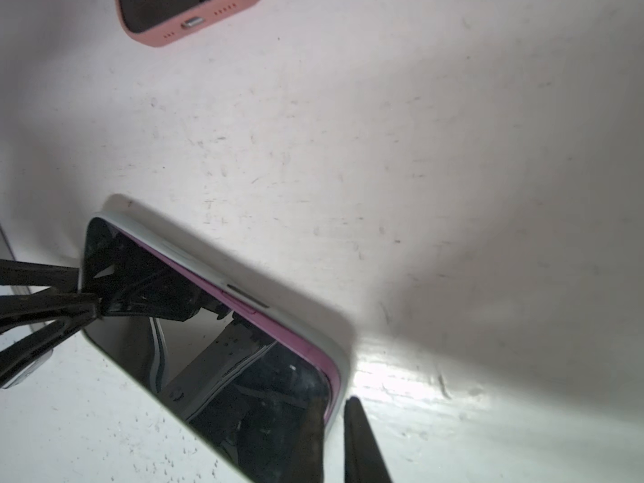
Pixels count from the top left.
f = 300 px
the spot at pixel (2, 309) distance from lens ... 13cm
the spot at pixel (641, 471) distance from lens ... 9cm
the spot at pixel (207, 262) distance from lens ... 14cm
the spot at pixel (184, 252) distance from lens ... 15cm
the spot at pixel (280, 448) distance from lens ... 12cm
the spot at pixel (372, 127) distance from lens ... 11cm
